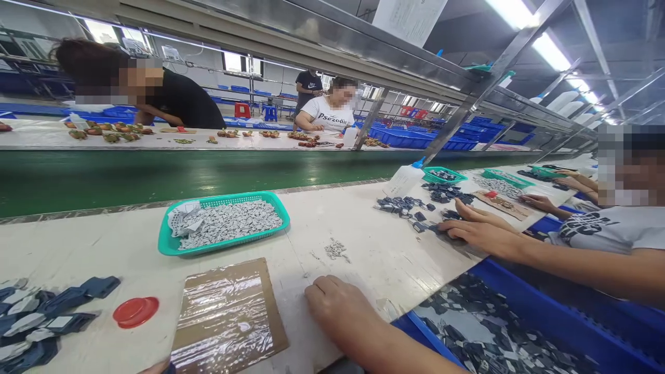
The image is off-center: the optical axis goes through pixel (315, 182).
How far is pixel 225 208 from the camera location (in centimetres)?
38.1

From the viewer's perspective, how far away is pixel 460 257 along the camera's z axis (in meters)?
0.40

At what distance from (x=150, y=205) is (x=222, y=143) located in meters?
0.56

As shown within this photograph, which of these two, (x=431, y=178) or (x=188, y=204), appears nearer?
(x=188, y=204)

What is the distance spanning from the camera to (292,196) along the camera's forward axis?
0.50 m

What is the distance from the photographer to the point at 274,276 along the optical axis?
0.28 meters

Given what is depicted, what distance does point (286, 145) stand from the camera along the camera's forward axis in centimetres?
94.6

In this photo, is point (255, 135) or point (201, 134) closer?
point (201, 134)

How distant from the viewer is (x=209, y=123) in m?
1.05

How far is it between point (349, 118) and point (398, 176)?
47.24 inches

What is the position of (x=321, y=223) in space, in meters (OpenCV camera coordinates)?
(0.016, 0.140, 0.422)

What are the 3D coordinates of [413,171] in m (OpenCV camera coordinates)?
(0.318, -0.050, 0.524)

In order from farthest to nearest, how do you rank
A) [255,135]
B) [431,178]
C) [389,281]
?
[255,135] > [431,178] > [389,281]

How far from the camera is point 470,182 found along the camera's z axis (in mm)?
909

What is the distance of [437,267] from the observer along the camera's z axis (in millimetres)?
361

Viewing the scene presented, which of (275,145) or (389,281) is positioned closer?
(389,281)

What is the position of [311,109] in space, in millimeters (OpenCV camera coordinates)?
(-23, -802, 1340)

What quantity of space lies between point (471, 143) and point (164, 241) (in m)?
2.79

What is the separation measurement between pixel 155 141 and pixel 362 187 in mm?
938

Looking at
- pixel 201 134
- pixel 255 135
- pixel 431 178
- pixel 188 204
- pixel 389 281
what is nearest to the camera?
pixel 389 281

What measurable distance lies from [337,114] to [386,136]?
0.49 m

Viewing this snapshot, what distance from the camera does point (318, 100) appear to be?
132.9 centimetres

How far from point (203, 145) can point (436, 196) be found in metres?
1.06
